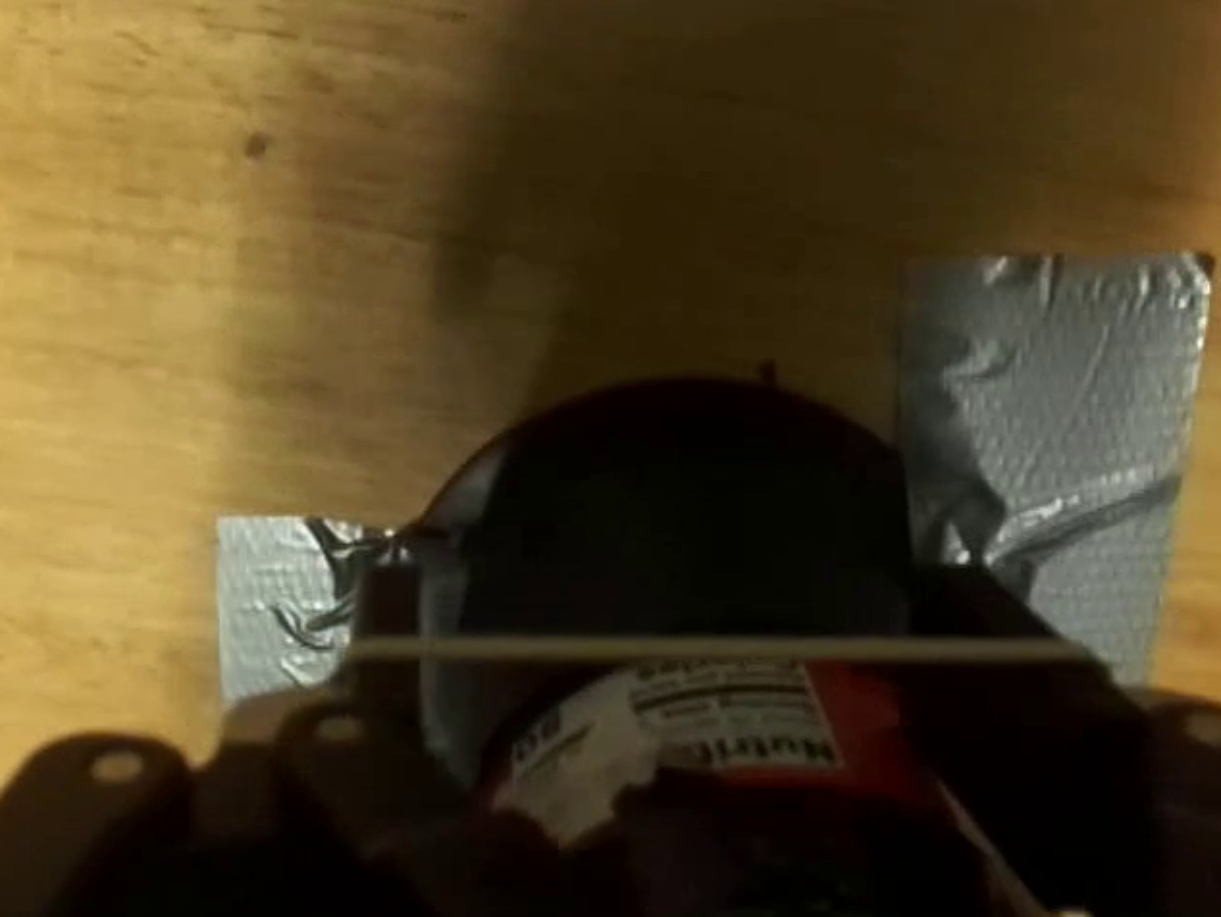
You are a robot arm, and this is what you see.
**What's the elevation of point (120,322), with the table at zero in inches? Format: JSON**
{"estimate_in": 0.0}

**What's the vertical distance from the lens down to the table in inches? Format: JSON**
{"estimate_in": 9.2}

